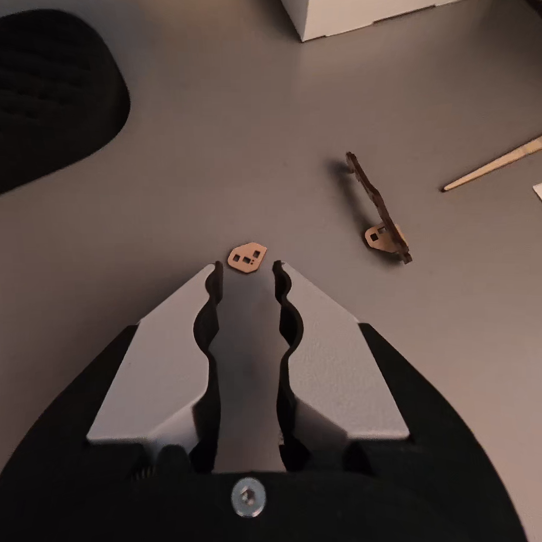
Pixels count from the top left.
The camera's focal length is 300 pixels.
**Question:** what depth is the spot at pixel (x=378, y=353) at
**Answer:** approx. 85 mm

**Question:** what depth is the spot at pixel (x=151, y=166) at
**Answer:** approx. 197 mm

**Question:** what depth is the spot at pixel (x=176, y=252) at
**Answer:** approx. 177 mm

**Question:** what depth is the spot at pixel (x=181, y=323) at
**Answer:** approx. 92 mm

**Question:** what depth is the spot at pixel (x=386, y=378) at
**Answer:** approx. 77 mm

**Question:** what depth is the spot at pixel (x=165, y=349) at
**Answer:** approx. 82 mm

